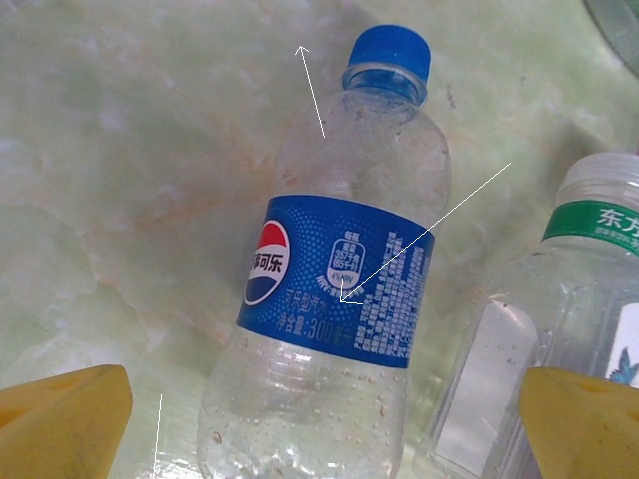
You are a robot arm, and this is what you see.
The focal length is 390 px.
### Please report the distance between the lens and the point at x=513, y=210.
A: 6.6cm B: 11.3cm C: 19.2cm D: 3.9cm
C

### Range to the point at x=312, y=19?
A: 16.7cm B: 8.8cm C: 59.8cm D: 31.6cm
A

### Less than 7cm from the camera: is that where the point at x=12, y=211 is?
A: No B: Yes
A

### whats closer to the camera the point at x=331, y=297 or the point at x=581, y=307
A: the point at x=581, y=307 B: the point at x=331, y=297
B

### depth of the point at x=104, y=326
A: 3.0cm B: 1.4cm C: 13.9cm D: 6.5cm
C

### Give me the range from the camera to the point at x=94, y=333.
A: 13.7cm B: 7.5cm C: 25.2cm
A

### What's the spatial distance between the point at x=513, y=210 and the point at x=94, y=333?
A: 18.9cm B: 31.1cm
A

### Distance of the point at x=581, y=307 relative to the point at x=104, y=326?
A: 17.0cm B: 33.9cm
A

